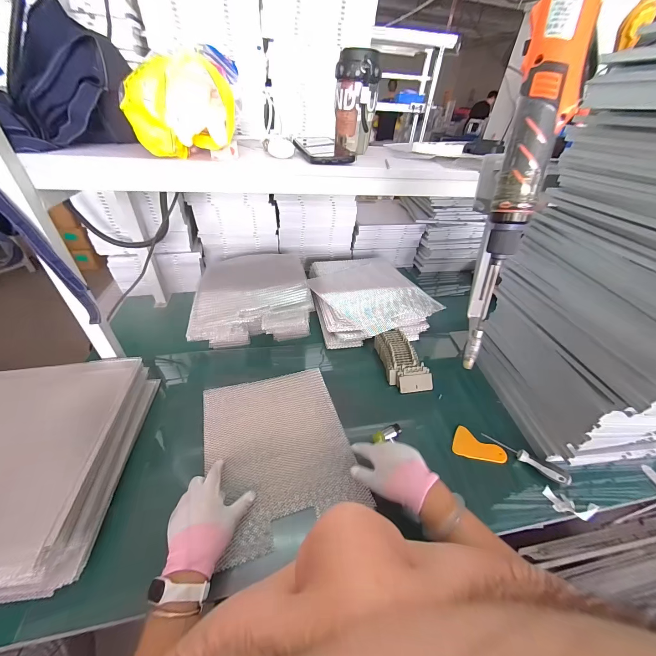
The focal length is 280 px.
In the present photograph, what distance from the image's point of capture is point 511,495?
0.65 m

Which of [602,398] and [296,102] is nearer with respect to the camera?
[602,398]

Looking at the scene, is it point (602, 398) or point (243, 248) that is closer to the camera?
point (602, 398)

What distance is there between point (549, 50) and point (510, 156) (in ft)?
0.23

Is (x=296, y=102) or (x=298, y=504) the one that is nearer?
(x=298, y=504)

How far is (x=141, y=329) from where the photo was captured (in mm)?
859

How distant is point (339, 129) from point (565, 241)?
0.49 metres

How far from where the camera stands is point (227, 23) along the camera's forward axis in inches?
24.62

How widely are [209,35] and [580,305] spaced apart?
3.116 feet

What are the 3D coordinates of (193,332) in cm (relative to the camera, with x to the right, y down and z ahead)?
(-31.0, 1.1, 63.8)

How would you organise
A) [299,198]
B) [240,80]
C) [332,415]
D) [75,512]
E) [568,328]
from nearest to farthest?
1. [75,512]
2. [568,328]
3. [332,415]
4. [240,80]
5. [299,198]

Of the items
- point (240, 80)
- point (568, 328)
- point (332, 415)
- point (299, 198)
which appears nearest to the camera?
point (568, 328)

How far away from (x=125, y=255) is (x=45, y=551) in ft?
2.35

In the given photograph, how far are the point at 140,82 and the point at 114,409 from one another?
523mm

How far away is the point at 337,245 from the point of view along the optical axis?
1075mm

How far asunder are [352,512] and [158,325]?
0.97 m

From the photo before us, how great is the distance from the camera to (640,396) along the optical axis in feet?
1.25

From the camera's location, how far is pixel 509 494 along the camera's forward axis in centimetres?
65.2

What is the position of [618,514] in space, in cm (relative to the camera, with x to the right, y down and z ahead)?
(62.0, 39.8, 59.0)

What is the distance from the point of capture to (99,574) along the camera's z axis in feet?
1.45

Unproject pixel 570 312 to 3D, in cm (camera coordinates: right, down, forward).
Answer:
(41.7, -2.7, 47.5)

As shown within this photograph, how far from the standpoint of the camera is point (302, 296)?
0.69 m

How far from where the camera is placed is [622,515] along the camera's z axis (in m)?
0.58
